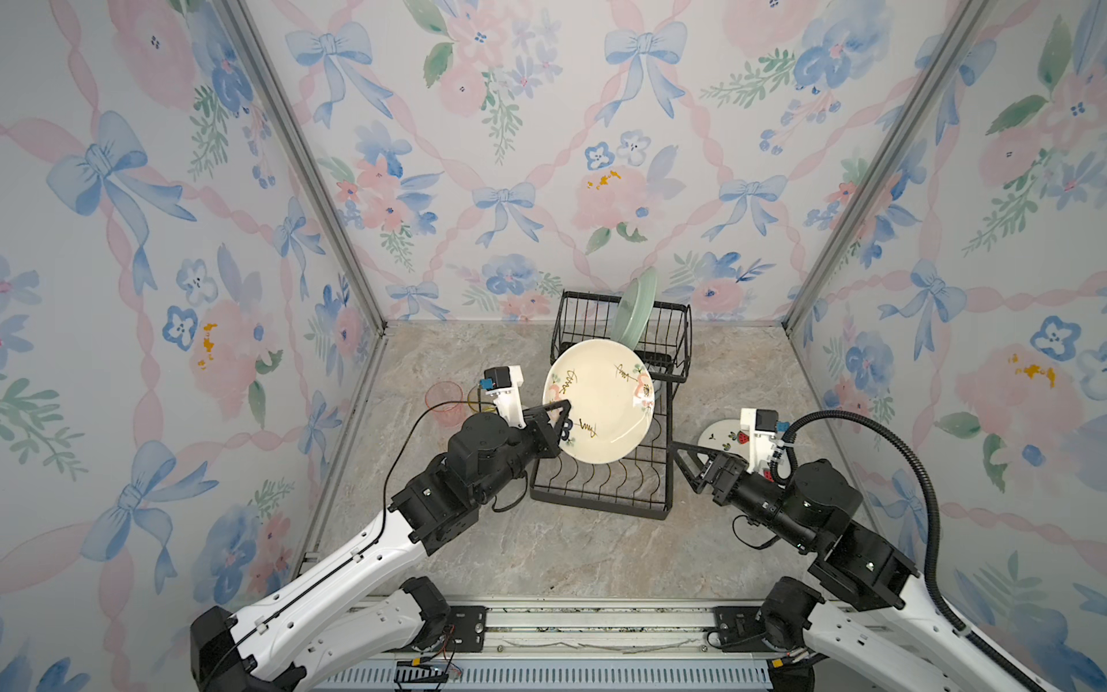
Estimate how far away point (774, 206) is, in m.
0.998
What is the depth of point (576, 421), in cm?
68.8
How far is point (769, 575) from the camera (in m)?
0.816
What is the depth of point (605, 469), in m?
0.938
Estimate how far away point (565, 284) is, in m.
1.173
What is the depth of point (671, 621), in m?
0.776
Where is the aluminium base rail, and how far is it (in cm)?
(673, 646), 73.9 cm
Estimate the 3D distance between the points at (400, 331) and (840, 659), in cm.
115.9
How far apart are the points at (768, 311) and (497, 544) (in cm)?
98.0
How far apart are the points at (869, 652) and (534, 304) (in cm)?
98.0
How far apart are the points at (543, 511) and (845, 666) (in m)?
0.535
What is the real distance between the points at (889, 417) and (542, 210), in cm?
87.5
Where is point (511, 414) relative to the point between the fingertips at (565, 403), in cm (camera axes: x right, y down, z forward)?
-7.7, 0.9, -8.0
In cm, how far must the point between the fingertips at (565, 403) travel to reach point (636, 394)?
12.5
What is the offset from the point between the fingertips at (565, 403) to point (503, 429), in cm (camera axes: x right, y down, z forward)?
-7.5, 1.6, -17.6
